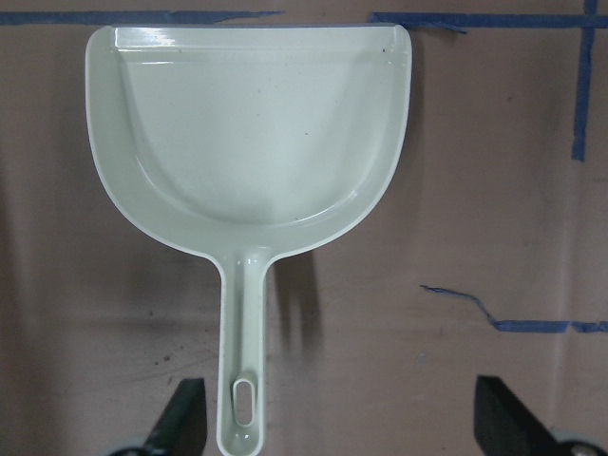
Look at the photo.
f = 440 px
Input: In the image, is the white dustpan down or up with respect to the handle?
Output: up
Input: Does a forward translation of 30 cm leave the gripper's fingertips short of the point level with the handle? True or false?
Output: false
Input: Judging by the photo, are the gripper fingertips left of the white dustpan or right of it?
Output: right
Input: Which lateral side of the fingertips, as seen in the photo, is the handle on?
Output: left
